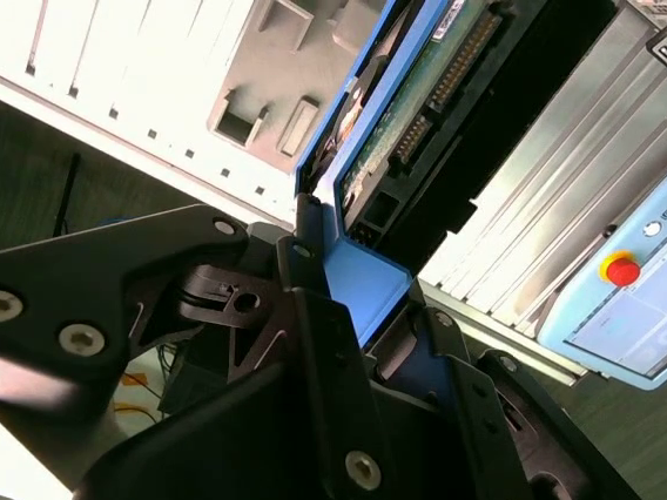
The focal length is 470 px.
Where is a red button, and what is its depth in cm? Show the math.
Position in the image: (622, 270)
Endpoints: (611, 263), (636, 281)
Apparent size = sqrt((636 - 611)**2 + (281 - 263)**2) = 31 px
Actual size ~ 3.1 cm
Distance = focal length * actual size / apparent size = 470 * 3.1 / 31 = 47.0 cm
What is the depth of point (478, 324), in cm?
58.6
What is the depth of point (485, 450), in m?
0.085
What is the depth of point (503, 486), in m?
0.079
